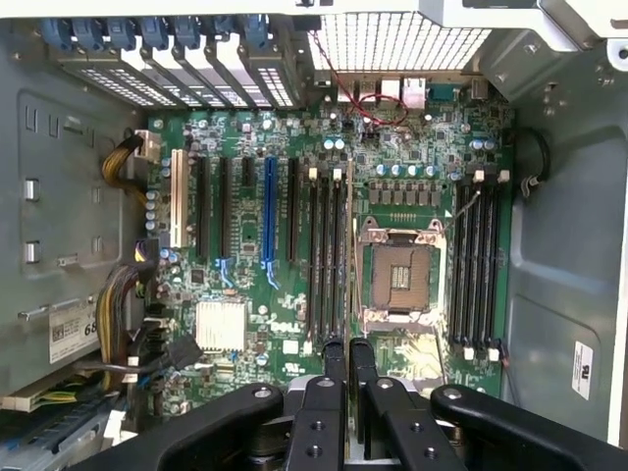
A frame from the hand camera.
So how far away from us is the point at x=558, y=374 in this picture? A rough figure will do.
25 cm

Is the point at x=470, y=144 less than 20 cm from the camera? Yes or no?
no

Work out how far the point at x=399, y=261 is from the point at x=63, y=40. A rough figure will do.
28 cm

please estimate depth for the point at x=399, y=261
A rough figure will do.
34 cm

